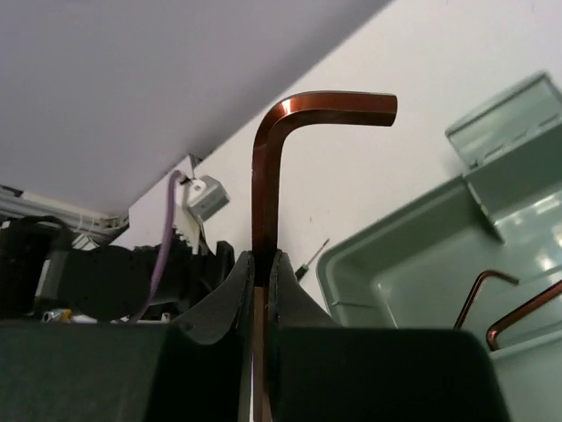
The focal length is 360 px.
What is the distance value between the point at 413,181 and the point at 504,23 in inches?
8.62

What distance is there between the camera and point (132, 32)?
0.527m

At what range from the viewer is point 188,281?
1.122ft

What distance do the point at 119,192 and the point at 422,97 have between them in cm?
65.2

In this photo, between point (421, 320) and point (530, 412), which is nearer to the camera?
point (530, 412)

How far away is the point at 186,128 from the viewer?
2.302 ft

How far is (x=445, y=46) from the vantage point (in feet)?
1.540

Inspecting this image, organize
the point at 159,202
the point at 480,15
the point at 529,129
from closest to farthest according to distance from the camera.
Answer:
the point at 529,129 < the point at 480,15 < the point at 159,202

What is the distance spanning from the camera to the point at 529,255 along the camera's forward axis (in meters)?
0.341

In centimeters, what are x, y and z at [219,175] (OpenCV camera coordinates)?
(-11.8, -6.7, 68.2)

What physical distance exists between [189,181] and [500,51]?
0.392 metres

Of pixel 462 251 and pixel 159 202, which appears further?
pixel 159 202

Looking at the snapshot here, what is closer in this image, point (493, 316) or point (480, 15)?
point (493, 316)

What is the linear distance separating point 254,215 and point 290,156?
17.95 inches

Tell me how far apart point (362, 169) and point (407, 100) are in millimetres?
109

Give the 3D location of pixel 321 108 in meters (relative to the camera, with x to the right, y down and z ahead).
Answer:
(0.013, -0.032, 0.115)

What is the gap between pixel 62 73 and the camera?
1.804 feet

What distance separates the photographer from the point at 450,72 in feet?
1.492

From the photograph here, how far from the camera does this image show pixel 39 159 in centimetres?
67.0

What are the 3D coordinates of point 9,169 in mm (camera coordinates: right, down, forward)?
(-512, -79, 669)

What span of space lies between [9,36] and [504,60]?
0.640 m

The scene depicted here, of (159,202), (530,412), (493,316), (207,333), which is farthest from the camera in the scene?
(159,202)

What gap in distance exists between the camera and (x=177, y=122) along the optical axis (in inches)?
26.98
